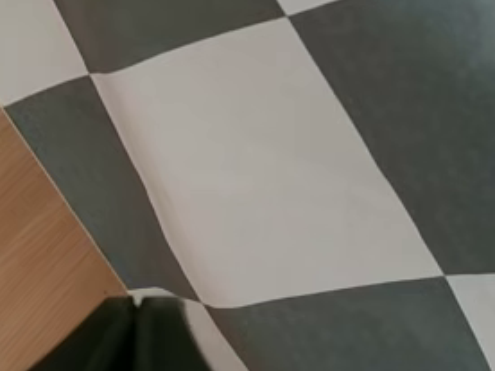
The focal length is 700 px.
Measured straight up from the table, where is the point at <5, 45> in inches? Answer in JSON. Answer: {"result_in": 1.5}
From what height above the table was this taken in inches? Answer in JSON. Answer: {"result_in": 14.8}
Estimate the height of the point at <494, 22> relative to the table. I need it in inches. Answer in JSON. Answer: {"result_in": 12.3}
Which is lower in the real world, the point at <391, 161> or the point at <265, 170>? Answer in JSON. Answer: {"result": "point at <265, 170>"}
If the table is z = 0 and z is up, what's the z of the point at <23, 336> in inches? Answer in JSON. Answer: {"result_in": 0.0}
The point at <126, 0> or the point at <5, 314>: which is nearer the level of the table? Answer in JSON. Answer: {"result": "point at <5, 314>"}
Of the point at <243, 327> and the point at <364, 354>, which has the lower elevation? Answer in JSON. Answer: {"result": "point at <243, 327>"}
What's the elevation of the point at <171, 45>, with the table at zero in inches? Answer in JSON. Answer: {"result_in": 6.7}
